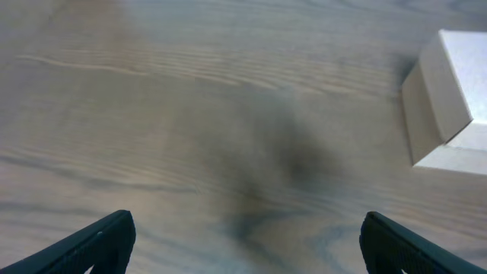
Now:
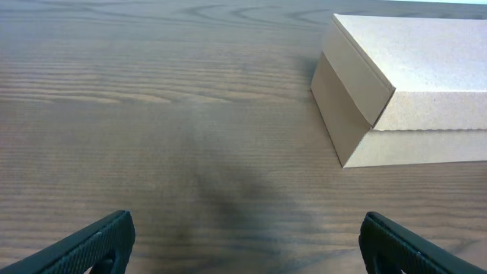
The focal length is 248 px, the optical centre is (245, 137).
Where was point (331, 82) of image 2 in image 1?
[421, 92]
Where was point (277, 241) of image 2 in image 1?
[346, 209]
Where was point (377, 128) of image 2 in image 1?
[449, 144]
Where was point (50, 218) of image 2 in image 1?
[201, 162]
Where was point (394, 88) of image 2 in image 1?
[472, 119]
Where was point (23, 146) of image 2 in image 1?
[181, 111]
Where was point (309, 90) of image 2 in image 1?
[399, 90]
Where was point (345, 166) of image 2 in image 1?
[416, 165]
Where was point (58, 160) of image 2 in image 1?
[202, 125]
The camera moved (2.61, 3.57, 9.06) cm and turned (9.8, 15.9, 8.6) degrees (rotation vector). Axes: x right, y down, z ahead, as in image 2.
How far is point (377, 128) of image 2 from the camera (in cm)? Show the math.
Match in image 1: (449, 144)
Lens distortion: small
Corrected for the turn = (449, 144) rotated by (-9.8, -15.9, -8.6) degrees = (356, 161)
Parallax in y = 161 − 128 = 33 px
Pixels from centre = 161 − 137 = 24 px
Depth = (focal length × move down − pixels from centre × move ahead) ÷ parallax = (248 × 3.57 − 24 × 9.06) ÷ 33 = (885.36 − 217.44) ÷ 33 = 667.92 ÷ 33 = 20.2 cm
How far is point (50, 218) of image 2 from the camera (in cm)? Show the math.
Match in image 1: (201, 162)
Lens distortion: small
Corrected for the turn = (201, 162) rotated by (-9.8, -15.9, -8.6) degrees = (130, 224)
Parallax in x = 130 − 50 = 80 px
Pixels from centre = 130 − 245 = -115 px
Depth = (focal length × move right − pixels from centre × move ahead) ÷ parallax = (248 × 2.61 − (-115) × 9.06) ÷ 80 = (647.28 − (-1041.9)) ÷ 80 = 1689.18 ÷ 80 = 21.1 cm
